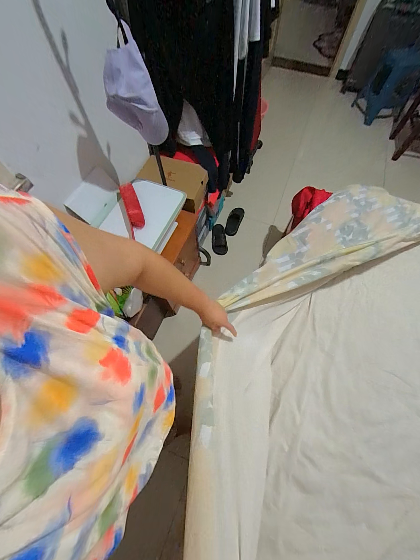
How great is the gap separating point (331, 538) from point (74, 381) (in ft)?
2.909

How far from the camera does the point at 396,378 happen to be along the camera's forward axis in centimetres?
76.4

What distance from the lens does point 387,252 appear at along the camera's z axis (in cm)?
84.5

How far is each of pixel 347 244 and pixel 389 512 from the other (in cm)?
88.2

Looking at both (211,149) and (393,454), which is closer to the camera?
(393,454)

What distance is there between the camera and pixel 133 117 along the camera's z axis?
72.7 cm

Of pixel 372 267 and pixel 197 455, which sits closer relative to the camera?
pixel 197 455

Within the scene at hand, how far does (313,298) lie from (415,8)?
215.7cm

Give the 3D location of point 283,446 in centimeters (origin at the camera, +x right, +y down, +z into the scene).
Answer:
(24.0, 53.6, 69.9)

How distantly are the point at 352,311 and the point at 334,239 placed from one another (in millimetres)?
308

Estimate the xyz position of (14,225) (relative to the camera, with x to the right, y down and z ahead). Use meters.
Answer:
(-0.161, -0.045, 0.188)

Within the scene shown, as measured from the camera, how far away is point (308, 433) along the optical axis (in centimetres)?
71.5

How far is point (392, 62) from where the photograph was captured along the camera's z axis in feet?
5.330

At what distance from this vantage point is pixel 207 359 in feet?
1.834

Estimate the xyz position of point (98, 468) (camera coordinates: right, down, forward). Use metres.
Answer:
(-0.117, 0.201, 0.238)

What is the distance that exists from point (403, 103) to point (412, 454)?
2442 mm

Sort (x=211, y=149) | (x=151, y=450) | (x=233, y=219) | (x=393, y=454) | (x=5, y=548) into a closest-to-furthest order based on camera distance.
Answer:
(x=5, y=548) < (x=151, y=450) < (x=393, y=454) < (x=211, y=149) < (x=233, y=219)

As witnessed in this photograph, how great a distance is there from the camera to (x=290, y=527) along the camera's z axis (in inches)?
24.62

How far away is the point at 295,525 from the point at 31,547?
2.538ft

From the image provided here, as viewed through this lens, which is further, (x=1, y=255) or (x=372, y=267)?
(x=372, y=267)

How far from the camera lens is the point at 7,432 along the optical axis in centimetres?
17.6

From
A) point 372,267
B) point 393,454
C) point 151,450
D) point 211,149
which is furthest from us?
point 211,149

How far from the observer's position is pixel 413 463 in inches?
26.45
